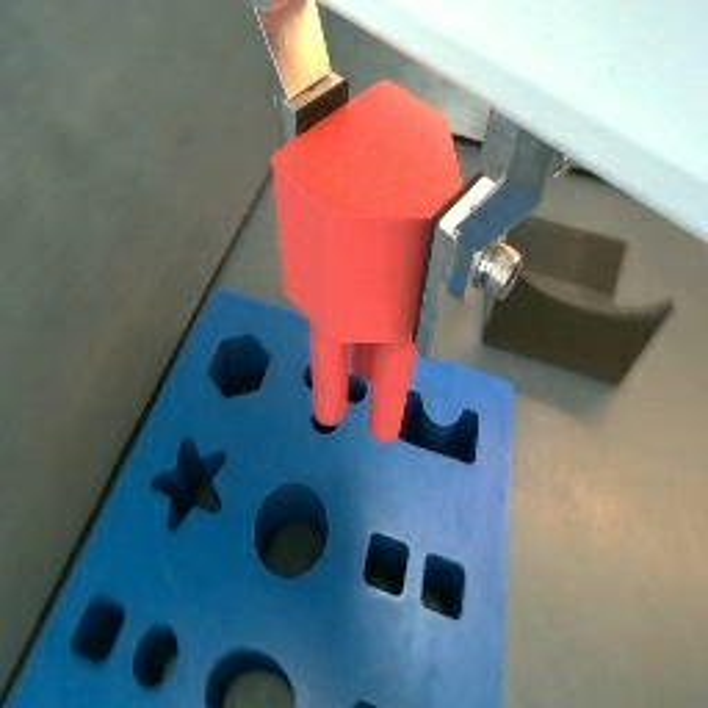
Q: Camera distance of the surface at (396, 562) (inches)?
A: about 10.4 inches
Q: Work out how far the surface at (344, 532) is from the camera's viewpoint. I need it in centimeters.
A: about 25.0 centimeters
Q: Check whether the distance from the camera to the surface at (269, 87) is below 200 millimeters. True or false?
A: false
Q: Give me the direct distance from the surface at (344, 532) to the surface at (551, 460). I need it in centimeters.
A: about 18.1 centimeters
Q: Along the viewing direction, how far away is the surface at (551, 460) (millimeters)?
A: about 333 millimeters
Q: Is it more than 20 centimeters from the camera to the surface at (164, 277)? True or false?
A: true
